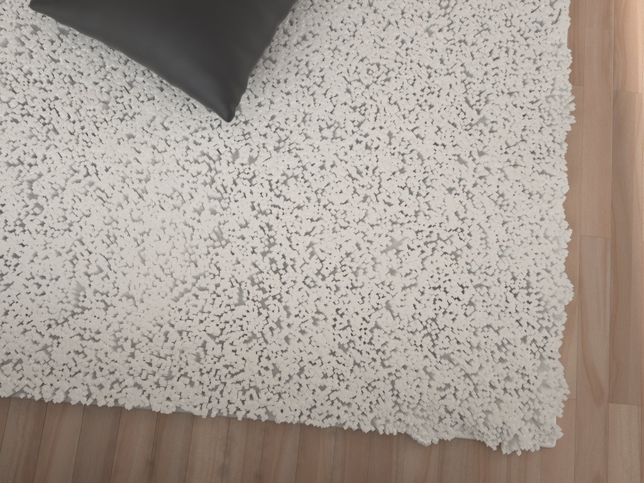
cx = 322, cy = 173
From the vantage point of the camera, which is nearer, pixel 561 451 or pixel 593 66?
pixel 561 451

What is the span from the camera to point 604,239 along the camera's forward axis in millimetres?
1471

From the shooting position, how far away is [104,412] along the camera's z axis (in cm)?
131

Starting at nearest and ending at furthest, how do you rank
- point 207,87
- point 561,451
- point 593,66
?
point 207,87, point 561,451, point 593,66

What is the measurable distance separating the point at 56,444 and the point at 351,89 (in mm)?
1110

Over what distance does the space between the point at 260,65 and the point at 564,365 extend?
1093 mm

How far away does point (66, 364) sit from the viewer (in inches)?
51.0

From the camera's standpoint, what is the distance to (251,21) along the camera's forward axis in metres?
1.29

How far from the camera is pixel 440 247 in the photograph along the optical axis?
143 centimetres

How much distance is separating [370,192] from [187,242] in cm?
47

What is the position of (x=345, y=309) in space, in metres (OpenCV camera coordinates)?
(0.06, 0.33, 1.36)

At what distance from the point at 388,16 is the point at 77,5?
78 cm

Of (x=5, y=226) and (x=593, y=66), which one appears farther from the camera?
(x=593, y=66)

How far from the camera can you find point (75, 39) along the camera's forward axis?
1.42 m

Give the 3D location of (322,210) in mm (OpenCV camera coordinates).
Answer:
(1, 95, 1392)

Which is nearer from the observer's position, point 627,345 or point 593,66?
point 627,345

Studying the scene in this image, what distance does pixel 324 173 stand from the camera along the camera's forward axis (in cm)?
141

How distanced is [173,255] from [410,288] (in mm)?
590

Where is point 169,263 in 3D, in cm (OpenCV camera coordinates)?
(-37, 22, 135)

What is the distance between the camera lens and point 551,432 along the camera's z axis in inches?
53.1

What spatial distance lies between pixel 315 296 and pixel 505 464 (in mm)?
621

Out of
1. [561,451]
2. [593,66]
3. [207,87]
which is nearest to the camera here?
[207,87]

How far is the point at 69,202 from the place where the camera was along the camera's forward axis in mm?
1348
